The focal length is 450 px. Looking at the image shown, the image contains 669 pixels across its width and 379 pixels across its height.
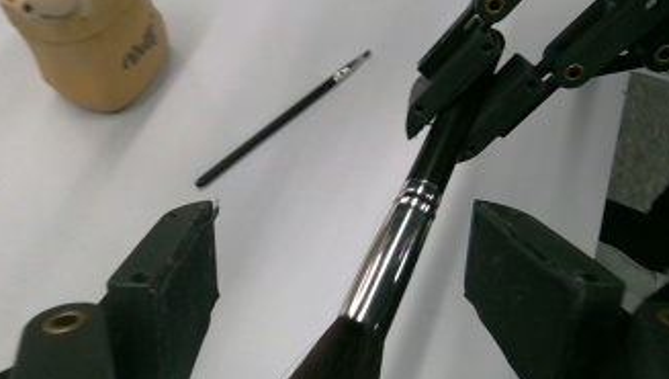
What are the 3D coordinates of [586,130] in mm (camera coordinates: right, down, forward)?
(156, -37, 290)

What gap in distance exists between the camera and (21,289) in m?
0.232

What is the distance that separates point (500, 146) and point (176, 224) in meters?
0.239

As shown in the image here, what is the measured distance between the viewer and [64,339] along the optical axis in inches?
2.37

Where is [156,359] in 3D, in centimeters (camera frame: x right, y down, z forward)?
(-2.9, 2.7, 6.8)

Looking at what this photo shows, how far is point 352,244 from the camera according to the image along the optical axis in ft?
0.825

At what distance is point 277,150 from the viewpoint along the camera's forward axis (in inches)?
10.92

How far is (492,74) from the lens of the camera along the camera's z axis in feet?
0.499

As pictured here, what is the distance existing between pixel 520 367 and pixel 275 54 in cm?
27.3

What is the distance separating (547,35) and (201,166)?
0.829 ft

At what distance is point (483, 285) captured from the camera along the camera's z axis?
97 millimetres

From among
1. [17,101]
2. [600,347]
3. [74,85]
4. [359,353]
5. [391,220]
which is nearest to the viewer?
[600,347]

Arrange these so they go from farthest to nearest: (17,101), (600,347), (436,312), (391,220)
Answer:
1. (17,101)
2. (436,312)
3. (391,220)
4. (600,347)

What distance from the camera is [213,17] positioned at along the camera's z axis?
32.6 centimetres

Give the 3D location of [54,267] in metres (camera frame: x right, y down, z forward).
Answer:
(-0.160, 0.044, 0.238)

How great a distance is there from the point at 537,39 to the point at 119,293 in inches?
12.99

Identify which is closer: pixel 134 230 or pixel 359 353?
pixel 359 353

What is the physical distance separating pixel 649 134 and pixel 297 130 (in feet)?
3.375

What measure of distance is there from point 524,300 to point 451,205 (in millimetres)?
186

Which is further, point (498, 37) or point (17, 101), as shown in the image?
point (17, 101)

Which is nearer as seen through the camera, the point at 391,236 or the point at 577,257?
the point at 577,257

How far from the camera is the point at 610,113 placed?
0.297m

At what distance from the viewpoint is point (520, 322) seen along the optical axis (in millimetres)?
83
